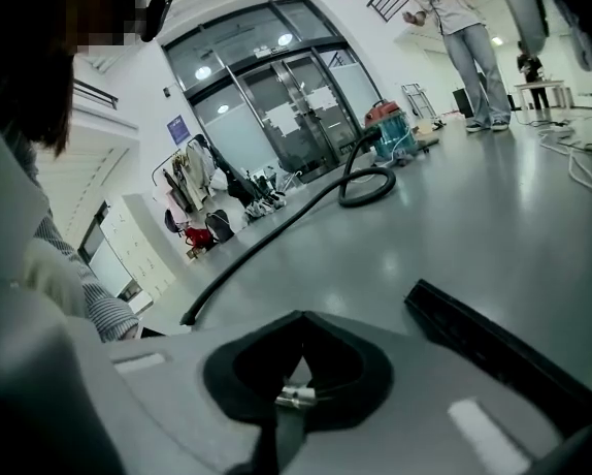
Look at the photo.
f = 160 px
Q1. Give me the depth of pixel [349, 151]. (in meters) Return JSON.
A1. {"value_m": 2.564}

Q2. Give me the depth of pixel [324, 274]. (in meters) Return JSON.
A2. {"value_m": 0.389}

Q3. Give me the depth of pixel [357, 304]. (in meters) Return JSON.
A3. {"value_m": 0.264}

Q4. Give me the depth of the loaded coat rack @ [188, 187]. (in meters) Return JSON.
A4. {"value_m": 1.723}

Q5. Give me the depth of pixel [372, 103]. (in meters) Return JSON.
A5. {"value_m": 2.319}

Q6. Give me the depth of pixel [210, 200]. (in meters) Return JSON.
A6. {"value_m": 1.893}

